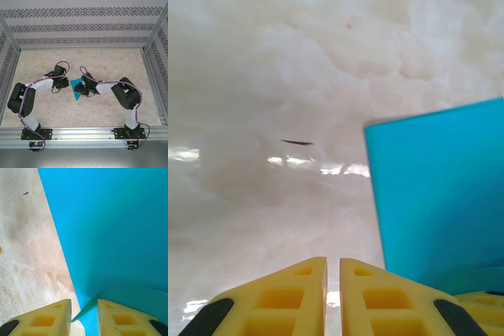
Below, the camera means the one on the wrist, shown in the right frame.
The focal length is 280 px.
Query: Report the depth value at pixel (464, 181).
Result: approximately 15.5 centimetres
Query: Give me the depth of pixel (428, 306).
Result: approximately 6.1 centimetres
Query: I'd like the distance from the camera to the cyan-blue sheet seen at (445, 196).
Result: approximately 15.1 centimetres
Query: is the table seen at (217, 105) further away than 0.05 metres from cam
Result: yes
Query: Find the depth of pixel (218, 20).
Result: approximately 10.4 centimetres
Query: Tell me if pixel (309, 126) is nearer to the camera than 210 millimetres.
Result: yes
